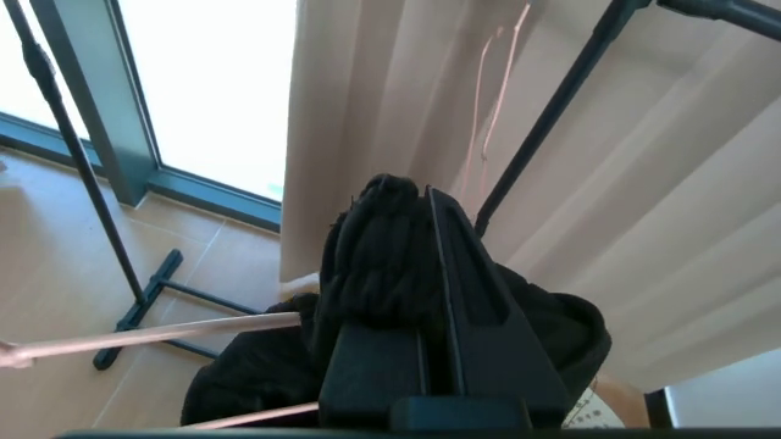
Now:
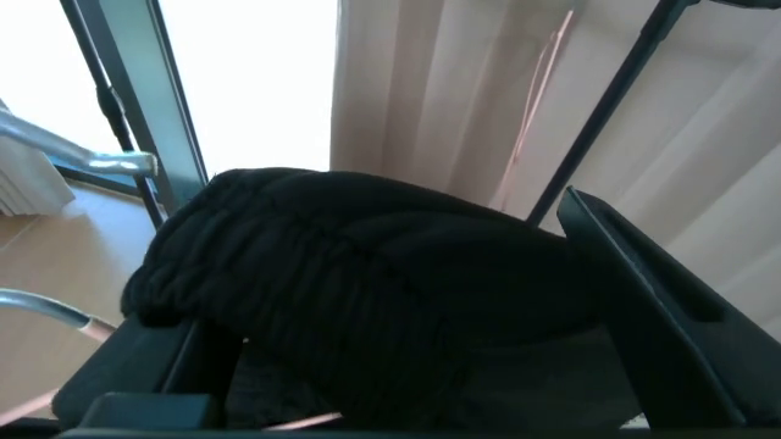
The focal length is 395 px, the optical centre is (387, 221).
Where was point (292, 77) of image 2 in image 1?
[250, 52]
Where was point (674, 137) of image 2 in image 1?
[622, 139]
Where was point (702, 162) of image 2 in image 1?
[646, 166]
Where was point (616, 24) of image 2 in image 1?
[574, 24]
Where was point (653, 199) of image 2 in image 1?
[600, 199]
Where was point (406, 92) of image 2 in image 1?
[367, 76]
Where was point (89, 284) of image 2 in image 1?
[18, 261]
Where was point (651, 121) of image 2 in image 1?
[601, 122]
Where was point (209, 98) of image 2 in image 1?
[160, 67]
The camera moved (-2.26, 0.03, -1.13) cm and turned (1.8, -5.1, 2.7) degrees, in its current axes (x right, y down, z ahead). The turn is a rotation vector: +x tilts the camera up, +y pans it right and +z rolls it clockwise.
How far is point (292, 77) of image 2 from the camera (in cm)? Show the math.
Same point in image 1: (250, 52)
Lens distortion: small
Corrected for the turn = (250, 52) rotated by (-1.8, 5.1, -2.7) degrees = (283, 76)
Disparity in x = 283 − 292 = -9 px, too small to triangulate
Estimated depth ≈ 107.5 cm
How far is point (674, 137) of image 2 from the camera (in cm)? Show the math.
Same point in image 1: (622, 139)
Lens distortion: small
Corrected for the turn = (622, 139) rotated by (-1.8, 5.1, -2.7) degrees = (666, 135)
Disparity in x = 666 − 674 = -8 px, too small to triangulate
Estimated depth ≈ 68.7 cm
